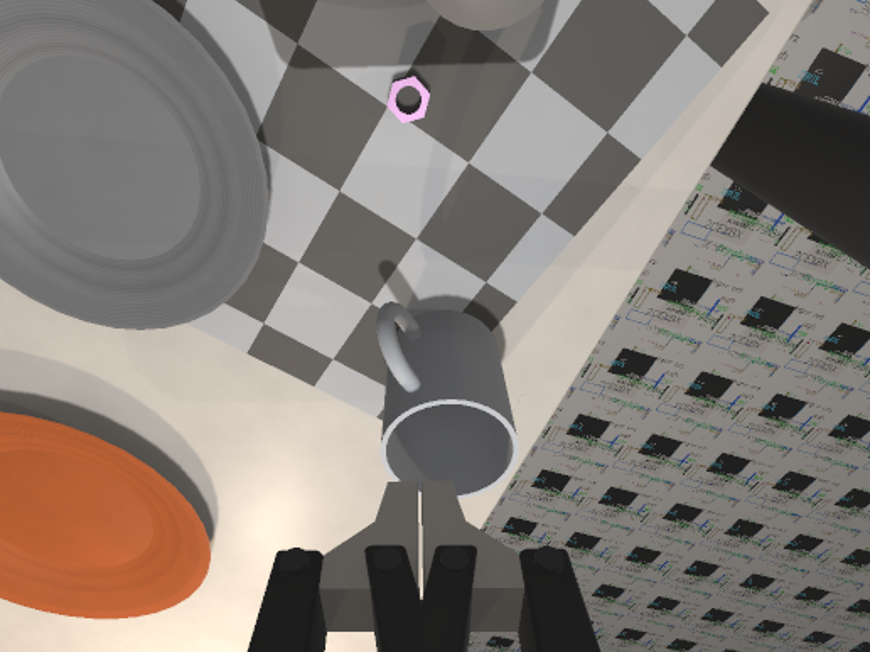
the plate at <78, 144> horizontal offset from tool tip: Left: 18.2 cm.
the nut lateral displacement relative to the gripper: Left: 0.9 cm.
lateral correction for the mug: Right: 1.7 cm.
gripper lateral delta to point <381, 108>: Left: 1.8 cm.
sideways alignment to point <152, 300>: Left: 16.2 cm.
